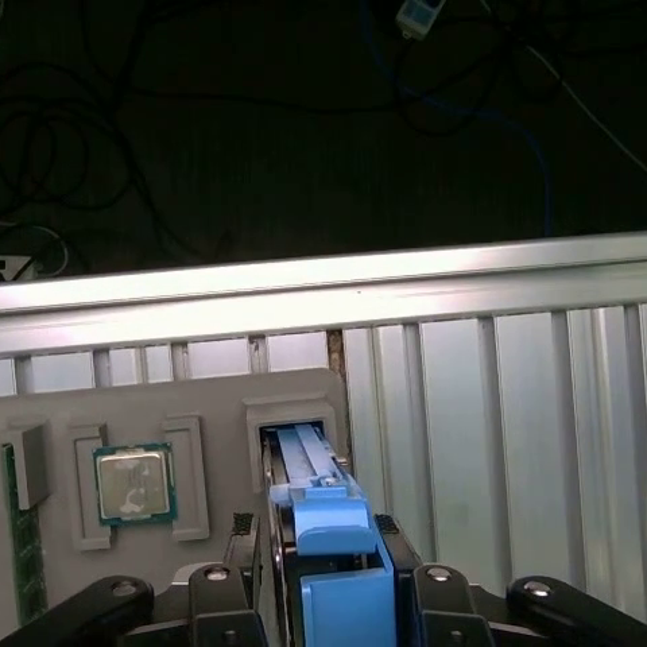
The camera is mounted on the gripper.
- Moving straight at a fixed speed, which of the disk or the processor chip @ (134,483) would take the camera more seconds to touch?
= the processor chip
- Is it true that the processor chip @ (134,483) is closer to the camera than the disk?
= no
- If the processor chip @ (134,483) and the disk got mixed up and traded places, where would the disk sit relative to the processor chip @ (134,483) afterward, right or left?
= left
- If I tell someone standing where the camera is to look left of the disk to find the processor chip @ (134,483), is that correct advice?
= yes
